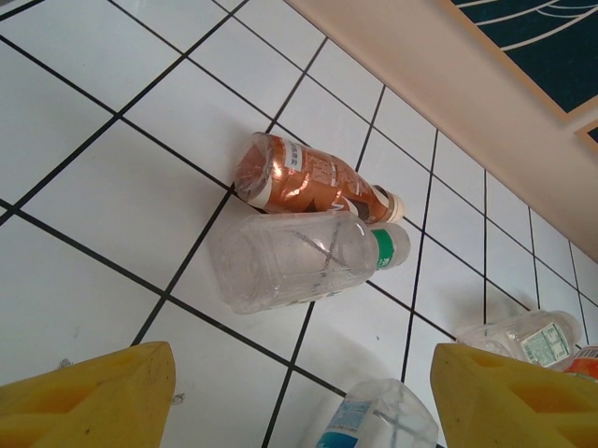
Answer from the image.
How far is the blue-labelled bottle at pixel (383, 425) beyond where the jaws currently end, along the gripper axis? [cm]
6.8 cm
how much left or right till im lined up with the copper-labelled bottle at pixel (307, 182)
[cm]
0.5 cm right
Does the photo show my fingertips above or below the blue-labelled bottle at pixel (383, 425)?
above
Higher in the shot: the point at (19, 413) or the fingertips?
the fingertips
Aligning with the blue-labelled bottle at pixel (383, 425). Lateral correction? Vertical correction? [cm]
4.7 cm right; 12.1 cm down
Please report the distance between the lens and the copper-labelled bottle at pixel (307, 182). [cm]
26.4 cm
